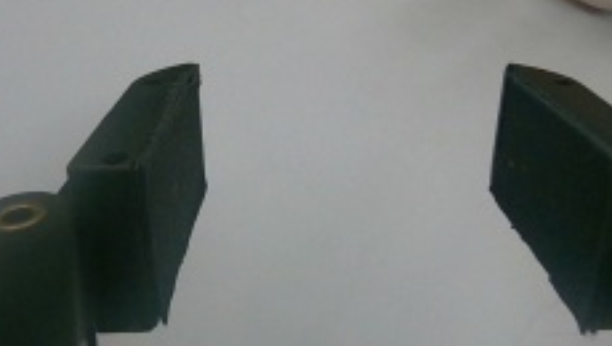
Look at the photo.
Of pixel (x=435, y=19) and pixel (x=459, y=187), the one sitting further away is pixel (x=435, y=19).
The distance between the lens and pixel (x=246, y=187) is 24cm.
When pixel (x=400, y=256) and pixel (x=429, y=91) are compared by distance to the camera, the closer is pixel (x=400, y=256).
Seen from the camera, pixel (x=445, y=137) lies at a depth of 28cm.
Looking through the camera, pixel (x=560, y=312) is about 22cm away.
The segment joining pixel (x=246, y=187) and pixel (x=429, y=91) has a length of 12cm.
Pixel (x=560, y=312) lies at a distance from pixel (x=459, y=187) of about 6cm.
